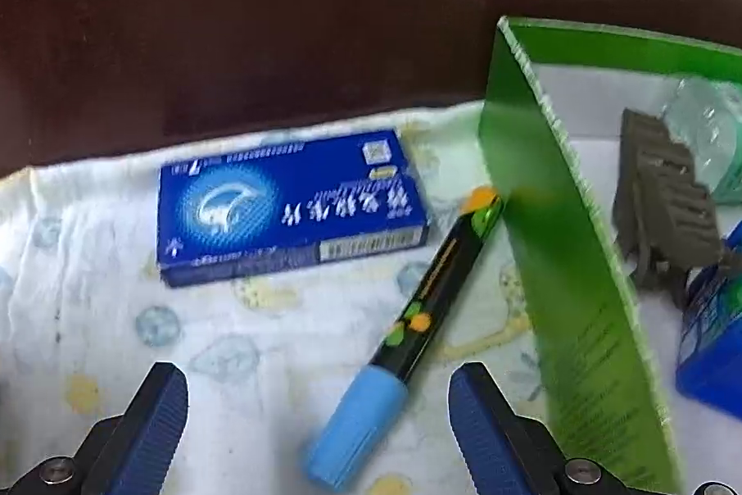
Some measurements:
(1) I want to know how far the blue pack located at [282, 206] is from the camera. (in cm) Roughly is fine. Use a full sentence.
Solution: The blue pack located at [282, 206] lies at roughly 19 cm from the camera.
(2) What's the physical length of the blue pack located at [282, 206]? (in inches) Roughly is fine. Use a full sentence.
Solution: The longest visible dimension of the blue pack located at [282, 206] is 4 in.
